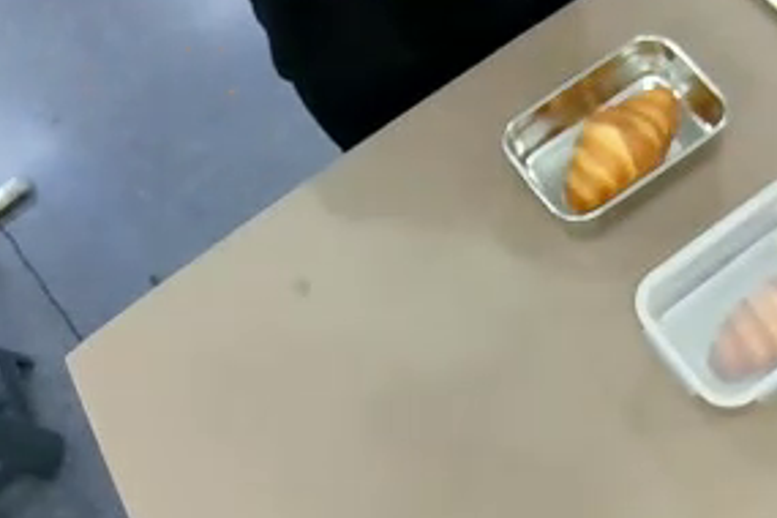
[request] What distance is the bread located at [628, 137] from the camera at?
[reply] 32.9 in
[request] open gripper how much for the bread located at [628, 137]?
[reply] 2.6 in
